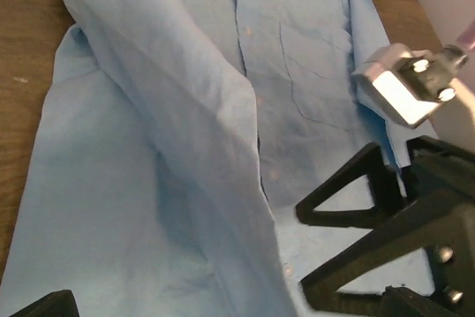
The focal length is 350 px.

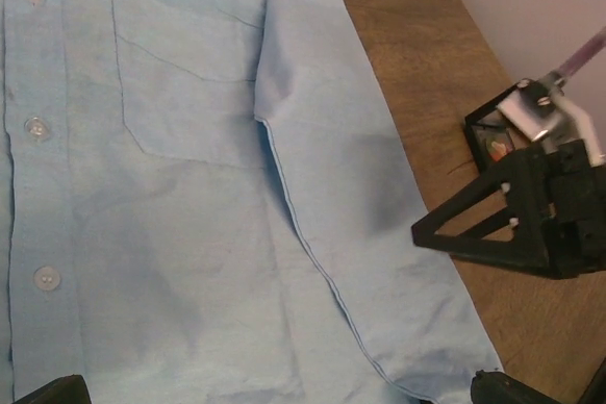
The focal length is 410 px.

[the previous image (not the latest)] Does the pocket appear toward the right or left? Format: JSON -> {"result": "right"}
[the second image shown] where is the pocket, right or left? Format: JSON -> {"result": "left"}
